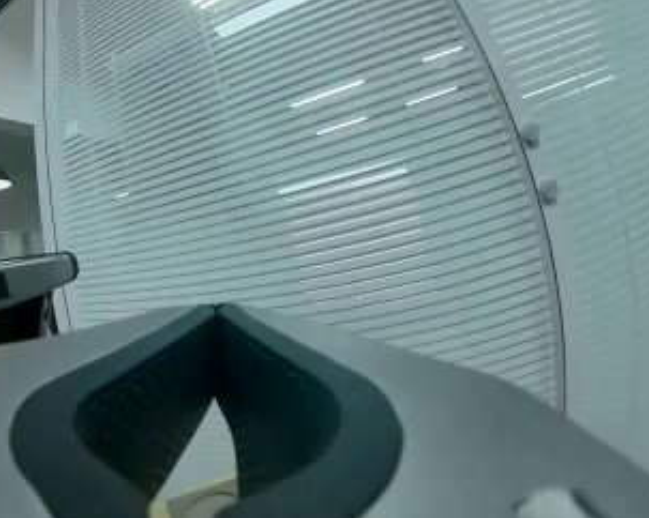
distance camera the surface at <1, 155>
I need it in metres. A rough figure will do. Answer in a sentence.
Relative to the camera, the surface at <1, 155> sits at a depth of 1.53 metres.
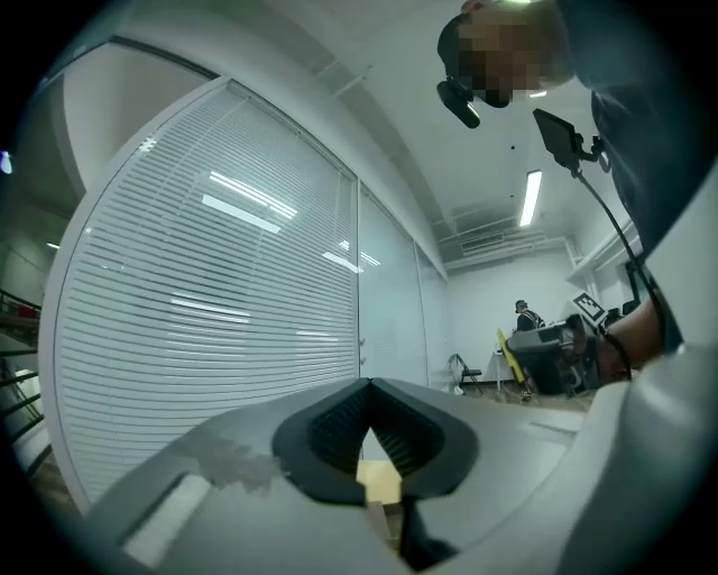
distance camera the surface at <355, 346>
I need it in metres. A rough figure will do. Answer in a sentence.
Relative to the camera, the surface at <355, 346> sits at a depth of 0.86 metres.
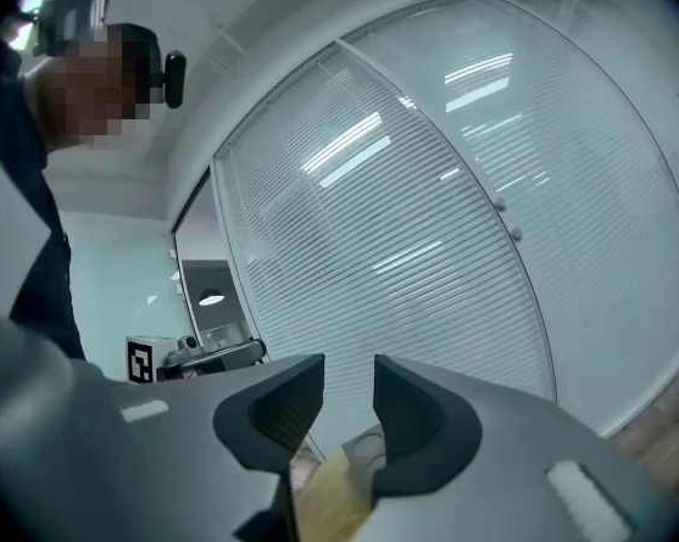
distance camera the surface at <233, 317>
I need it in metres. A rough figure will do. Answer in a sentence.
Relative to the camera, the surface at <233, 317> sits at a depth of 3.03 metres.
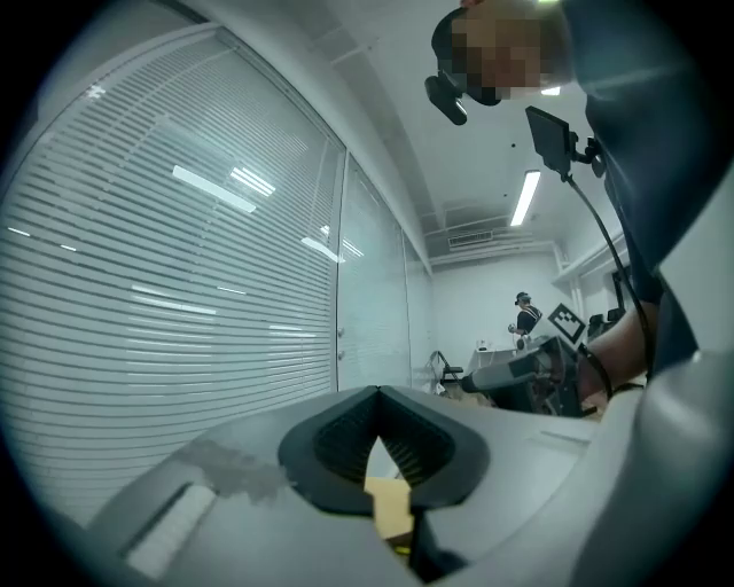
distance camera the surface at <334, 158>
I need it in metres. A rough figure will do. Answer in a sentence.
Relative to the camera, the surface at <334, 158> sits at a depth of 0.93 metres.
